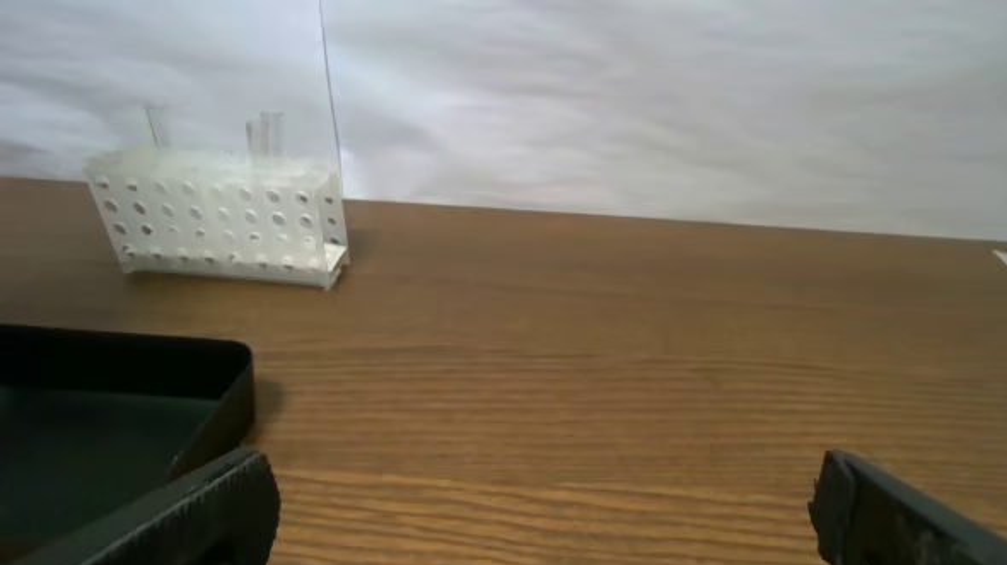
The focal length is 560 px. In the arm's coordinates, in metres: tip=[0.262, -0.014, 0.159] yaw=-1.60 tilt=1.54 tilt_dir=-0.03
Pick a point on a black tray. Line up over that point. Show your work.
Black tray: pixel (127, 407)
Spot straight below the gripper: below the picture
Gap right in the picture ≈ -0.247 m
Gap up in the picture ≈ 0.185 m
Picture right, in the arm's axes = (cos(yaw), sin(yaw)) = (cos(-1.60), sin(-1.60)) = (-0.029, -1.000)
Picture up, in the arm's axes = (-sin(yaw), cos(yaw)) = (1.000, -0.029)
Move = gap right × picture right + gap up × picture up = -0.247 × (-0.029, -1.000) + 0.185 × (1.000, -0.029) = (0.192, 0.242) m
Target = tip + move = (0.262, -0.014) + (0.192, 0.242) = (0.454, 0.228) m
Distance to move = √(0.192² + 0.242²) = 0.309 m
Already lined up (within 0.02 m)? 0.309 ≥ 0.02, so no
